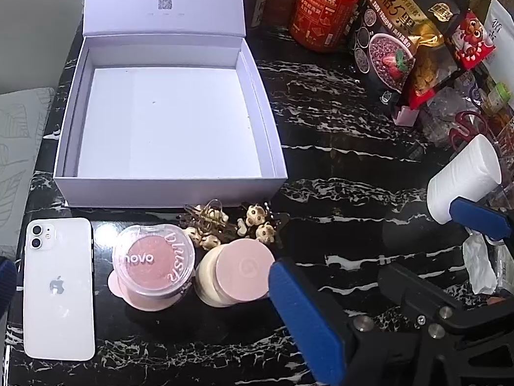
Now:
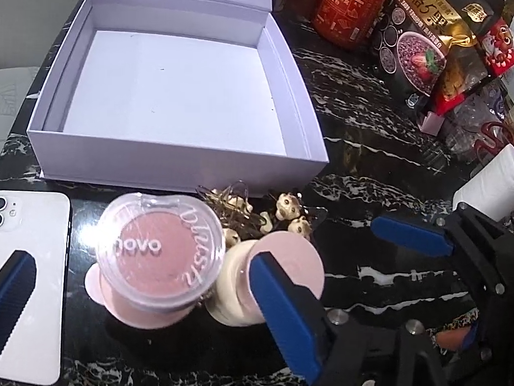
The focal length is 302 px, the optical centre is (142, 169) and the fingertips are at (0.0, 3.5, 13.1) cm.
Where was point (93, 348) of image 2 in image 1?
[118, 330]
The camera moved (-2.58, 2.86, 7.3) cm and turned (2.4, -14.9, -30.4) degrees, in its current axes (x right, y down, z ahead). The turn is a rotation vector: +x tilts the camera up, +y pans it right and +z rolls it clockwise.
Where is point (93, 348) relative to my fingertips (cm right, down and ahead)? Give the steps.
In image 1: (118, 330)
Lens distortion: too large to triangulate
Depth ≈ 17.3 cm
Right of the camera ≈ -3.2 cm
Down from the camera ≈ 11.9 cm
Offset = (right, down, depth) − fingertips = (-3.2, 11.9, 17.3) − (0.0, 3.5, 13.1) = (-3.2, 8.4, 4.2) cm
Would closing now pinch that exact spot? no
